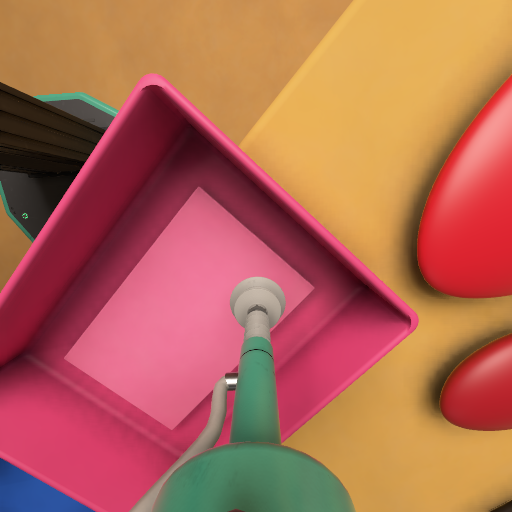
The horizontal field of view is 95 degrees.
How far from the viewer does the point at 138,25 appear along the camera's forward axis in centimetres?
86.0

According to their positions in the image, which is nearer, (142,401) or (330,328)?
(330,328)

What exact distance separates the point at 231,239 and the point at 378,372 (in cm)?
24.9

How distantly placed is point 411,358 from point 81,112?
100.8 cm

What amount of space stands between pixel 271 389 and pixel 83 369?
0.952 feet

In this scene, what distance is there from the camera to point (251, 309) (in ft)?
0.544

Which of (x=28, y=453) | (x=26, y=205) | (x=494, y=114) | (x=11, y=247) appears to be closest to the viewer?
(x=494, y=114)

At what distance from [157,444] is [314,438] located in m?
0.212

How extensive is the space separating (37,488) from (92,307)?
31.7 centimetres

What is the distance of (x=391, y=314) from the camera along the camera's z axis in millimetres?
201

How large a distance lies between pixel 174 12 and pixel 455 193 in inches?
45.60

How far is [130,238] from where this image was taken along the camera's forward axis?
249mm

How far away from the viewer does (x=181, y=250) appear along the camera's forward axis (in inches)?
9.46

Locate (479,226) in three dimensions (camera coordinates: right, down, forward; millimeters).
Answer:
(195, -26, 202)

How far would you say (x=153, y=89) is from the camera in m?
0.147

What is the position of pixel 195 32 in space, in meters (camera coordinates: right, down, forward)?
(-0.225, -0.831, 0.863)

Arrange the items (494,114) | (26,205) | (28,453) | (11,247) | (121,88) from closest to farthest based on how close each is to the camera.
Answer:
(494,114) → (28,453) → (26,205) → (121,88) → (11,247)

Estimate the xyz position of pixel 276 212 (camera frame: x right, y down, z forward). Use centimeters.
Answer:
(2.1, -4.5, 24.1)

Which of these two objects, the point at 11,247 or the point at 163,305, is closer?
the point at 163,305

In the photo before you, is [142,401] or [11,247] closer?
[142,401]

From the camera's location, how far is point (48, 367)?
287 millimetres

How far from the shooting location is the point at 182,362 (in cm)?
27.2

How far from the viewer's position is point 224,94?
910 mm
